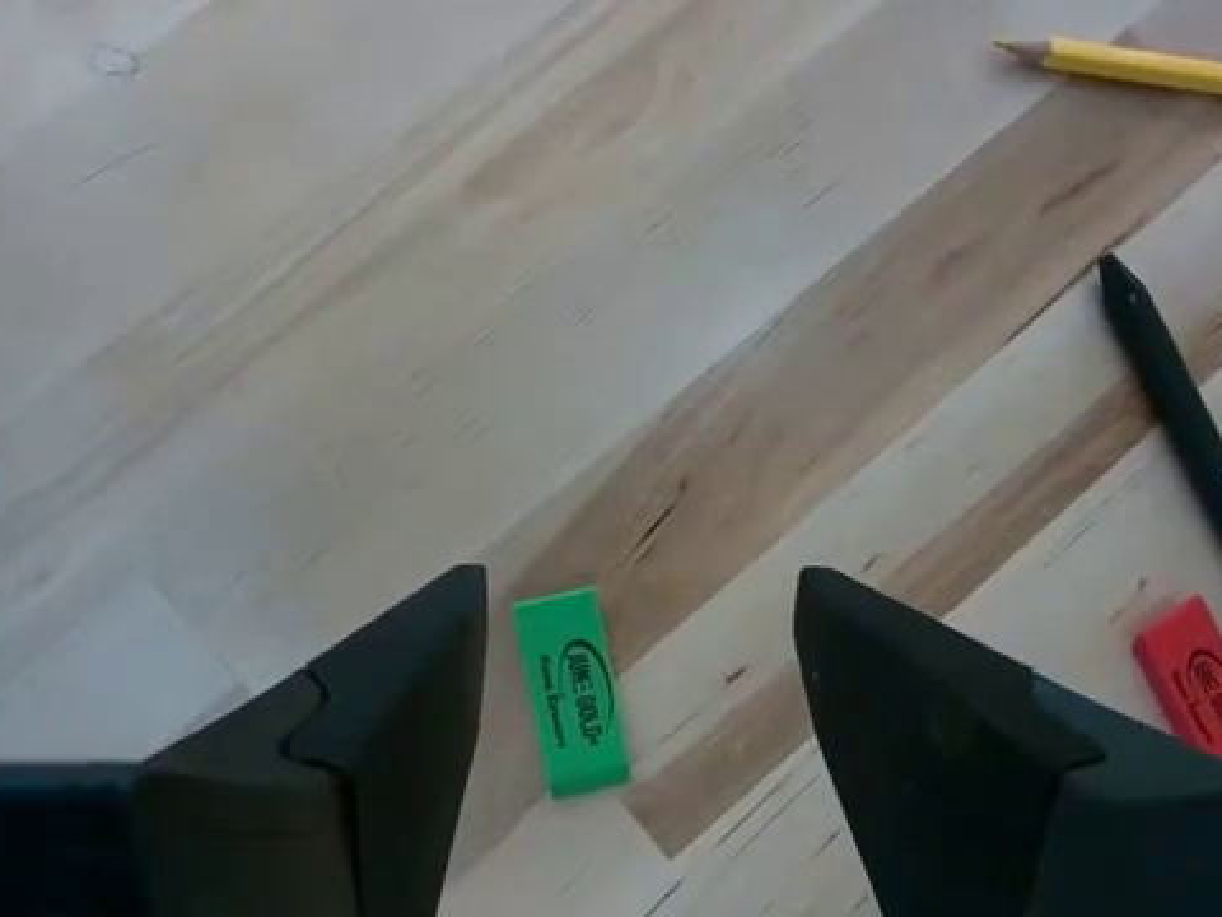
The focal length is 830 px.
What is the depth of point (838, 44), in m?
0.20
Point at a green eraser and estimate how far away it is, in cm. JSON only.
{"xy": [571, 683], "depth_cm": 19.0}
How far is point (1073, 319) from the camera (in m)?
0.21
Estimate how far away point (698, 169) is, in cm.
19.6
